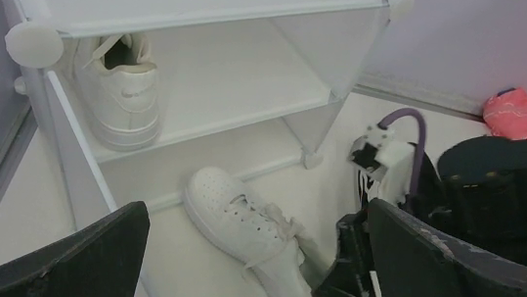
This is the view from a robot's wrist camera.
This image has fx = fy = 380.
The straight-line distance between the gripper tips and the white sneaker at x=246, y=227 is 36 centimetres.
